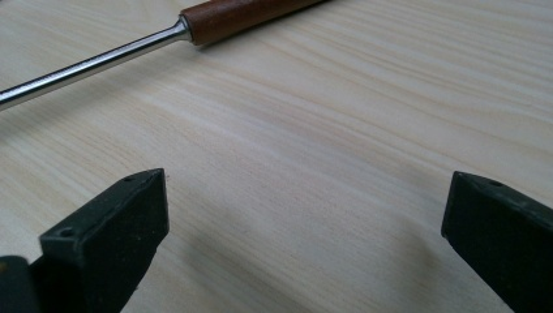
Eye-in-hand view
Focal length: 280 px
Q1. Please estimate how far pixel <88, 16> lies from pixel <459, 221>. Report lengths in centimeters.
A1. The segment joining pixel <88, 16> and pixel <459, 221> has a length of 21.6 centimeters.

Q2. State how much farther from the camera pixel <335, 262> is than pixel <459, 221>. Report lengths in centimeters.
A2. Depth-wise, pixel <335, 262> exceeds pixel <459, 221> by 2.1 centimeters.

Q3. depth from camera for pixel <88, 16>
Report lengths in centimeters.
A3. Measured from the camera, pixel <88, 16> is 17.1 centimeters away.

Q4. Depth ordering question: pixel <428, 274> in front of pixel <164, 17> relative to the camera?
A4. yes

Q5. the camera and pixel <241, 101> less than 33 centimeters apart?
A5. yes

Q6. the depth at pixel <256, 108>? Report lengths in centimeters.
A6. Pixel <256, 108> is at a depth of 13.4 centimeters.

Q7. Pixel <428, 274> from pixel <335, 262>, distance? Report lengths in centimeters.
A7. From pixel <428, 274> to pixel <335, 262> it is 3.2 centimeters.

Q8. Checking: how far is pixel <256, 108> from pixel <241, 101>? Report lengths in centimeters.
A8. Between pixel <256, 108> and pixel <241, 101>, the distance is 0.9 centimeters.

